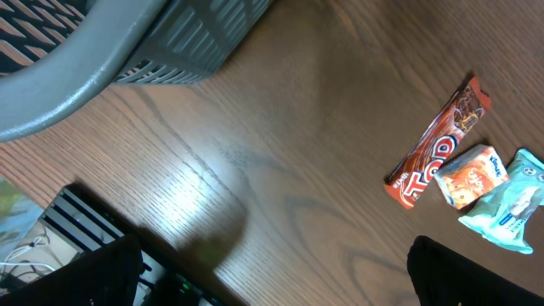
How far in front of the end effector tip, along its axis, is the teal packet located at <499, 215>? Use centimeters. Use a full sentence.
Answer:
Ignoring sideways offset, the teal packet located at <499, 215> is ahead of the fingertips along the gripper's axis by 20 centimetres.
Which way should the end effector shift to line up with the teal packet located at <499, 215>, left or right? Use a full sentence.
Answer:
The teal packet located at <499, 215> lies to the gripper's right.
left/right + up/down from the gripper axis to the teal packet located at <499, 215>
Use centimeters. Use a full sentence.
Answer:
The alignment correction needed for the teal packet located at <499, 215> in the tool frame is 28 centimetres to the right and 14 centimetres down.
